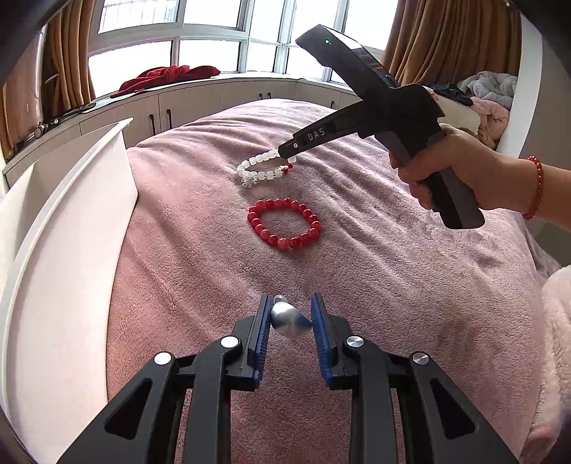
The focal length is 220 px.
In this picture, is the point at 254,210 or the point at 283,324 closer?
the point at 283,324

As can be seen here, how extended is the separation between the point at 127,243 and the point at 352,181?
0.270 metres

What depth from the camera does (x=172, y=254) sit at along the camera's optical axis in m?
0.167

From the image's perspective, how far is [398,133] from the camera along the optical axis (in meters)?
0.139

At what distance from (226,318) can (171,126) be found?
0.974 metres

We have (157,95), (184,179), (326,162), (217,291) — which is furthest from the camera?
(157,95)

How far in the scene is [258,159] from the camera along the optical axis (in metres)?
0.265

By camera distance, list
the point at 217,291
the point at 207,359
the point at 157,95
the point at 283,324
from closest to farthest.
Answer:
the point at 207,359 < the point at 283,324 < the point at 217,291 < the point at 157,95

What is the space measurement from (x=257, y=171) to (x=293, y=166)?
1.89 inches

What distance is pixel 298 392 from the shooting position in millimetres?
108

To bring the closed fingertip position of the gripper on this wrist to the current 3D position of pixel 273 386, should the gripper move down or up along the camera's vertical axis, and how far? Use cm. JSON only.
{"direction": "down", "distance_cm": 4.6}

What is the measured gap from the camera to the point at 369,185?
0.871 feet

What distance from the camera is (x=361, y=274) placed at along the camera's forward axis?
0.568 feet

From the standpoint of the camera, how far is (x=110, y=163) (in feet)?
0.451

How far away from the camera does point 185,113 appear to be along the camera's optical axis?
0.777 m

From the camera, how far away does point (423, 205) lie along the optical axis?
170 millimetres

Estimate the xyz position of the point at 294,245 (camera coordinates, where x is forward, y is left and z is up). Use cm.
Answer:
(18.8, -0.6, 0.1)

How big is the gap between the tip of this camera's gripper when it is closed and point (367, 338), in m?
0.061

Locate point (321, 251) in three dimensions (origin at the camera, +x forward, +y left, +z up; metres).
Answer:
(0.188, -0.029, -0.004)

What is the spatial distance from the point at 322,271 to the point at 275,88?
142.3 centimetres

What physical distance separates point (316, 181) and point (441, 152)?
0.511 feet

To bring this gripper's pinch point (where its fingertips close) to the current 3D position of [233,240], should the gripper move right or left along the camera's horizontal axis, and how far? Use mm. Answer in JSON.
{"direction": "left", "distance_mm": 47}

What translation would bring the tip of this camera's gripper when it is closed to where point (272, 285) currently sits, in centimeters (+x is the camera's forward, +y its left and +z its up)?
(3.1, 1.1, 0.6)

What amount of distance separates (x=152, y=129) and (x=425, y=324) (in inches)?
40.48

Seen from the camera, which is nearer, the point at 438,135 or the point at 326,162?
the point at 438,135

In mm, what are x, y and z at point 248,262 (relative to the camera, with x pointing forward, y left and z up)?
(174, 31, -13)

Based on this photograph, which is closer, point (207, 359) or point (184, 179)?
point (207, 359)
